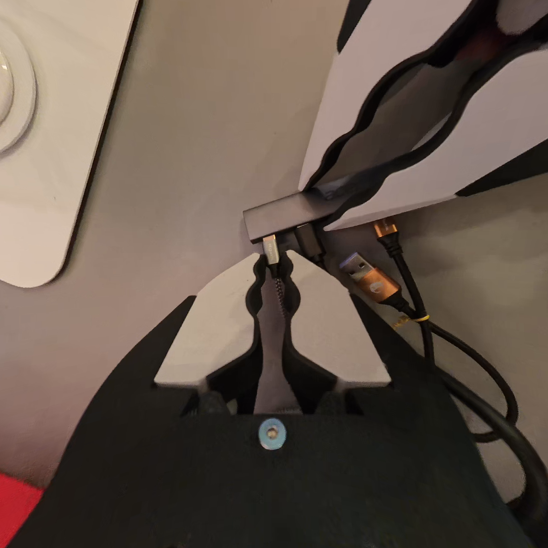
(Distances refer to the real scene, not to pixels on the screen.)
A straight line from the spot at (425, 425) to the spot at (302, 343) would be 35 millimeters long.
By my estimate, the spot at (302, 343) is 73 millimeters from the camera.
From the viewpoint of this photo, the spot at (71, 27) is 140 millimeters away.
Comparing the spot at (34, 343) and the spot at (243, 357), the more distant object is the spot at (34, 343).
Relative to the camera, the spot at (105, 351) is deeper than the spot at (425, 425) by 110 millimeters.
The spot at (532, 62) is at a depth of 61 millimeters.
